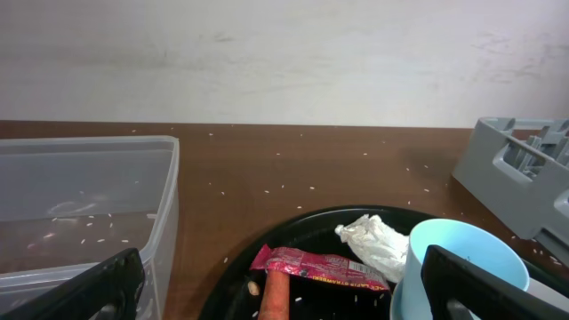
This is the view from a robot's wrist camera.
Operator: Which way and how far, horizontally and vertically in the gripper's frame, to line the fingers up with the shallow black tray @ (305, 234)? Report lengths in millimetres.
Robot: right 24, then down 153
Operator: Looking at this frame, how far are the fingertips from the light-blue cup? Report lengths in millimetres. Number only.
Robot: 198
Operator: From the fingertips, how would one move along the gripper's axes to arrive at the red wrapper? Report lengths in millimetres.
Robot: right 38, then down 132, then forward 123
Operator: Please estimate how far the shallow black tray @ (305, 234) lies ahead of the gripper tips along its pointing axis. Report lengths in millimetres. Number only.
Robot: 194
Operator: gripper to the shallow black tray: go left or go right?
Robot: right
